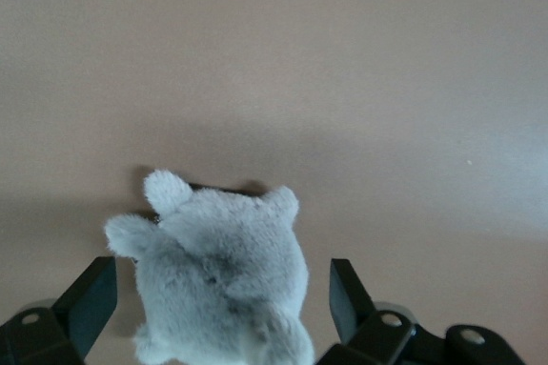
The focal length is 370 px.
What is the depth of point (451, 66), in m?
0.28
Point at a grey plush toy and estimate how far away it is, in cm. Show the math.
Location: (219, 270)
Edge pixels: (135, 267), (307, 267)
Span in pixels = 307 - 135 = 172 px
True span ≈ 8.6 cm
Distance = focal length · true span / span in pixels = 370 · 8.6 / 172 = 18.5 cm
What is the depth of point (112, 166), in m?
0.20
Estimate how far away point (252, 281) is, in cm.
17.0
